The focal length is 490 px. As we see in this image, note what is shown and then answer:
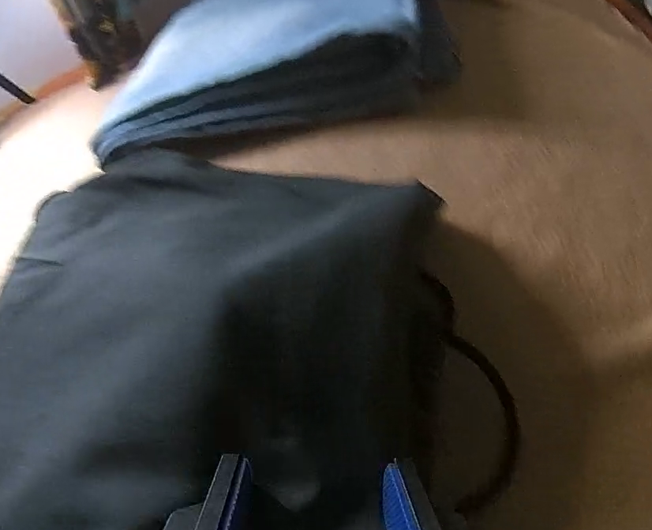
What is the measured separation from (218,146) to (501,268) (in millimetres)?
198

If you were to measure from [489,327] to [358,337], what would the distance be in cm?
6.6

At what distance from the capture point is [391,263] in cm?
16.2

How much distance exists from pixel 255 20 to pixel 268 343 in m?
0.318

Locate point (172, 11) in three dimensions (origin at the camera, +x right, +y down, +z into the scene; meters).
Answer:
(-0.178, -0.311, 0.511)

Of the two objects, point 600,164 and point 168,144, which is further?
point 168,144

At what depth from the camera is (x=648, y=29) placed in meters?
0.311

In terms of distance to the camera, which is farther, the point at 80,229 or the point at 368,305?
the point at 80,229

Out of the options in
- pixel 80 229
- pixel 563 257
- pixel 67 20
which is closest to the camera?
pixel 563 257

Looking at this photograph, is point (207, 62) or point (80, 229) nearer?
point (80, 229)

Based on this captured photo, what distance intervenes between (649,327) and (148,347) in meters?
0.194

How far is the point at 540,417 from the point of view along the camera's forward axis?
0.514 feet

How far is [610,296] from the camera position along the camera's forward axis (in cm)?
17.8

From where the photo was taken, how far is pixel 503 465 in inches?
5.86

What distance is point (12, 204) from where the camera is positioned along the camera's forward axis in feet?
1.201

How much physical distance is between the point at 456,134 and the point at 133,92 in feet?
0.784

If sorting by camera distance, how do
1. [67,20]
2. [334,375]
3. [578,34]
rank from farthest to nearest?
[67,20] > [578,34] > [334,375]

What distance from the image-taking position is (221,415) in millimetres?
139

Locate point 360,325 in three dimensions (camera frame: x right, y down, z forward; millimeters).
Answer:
(11, 19, 149)

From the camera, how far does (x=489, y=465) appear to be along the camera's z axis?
15.0 centimetres

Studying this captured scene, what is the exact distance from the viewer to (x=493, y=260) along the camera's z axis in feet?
0.667

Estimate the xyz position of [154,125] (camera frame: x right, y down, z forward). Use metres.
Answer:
(-0.113, -0.096, 0.306)

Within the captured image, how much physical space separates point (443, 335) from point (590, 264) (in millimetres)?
75
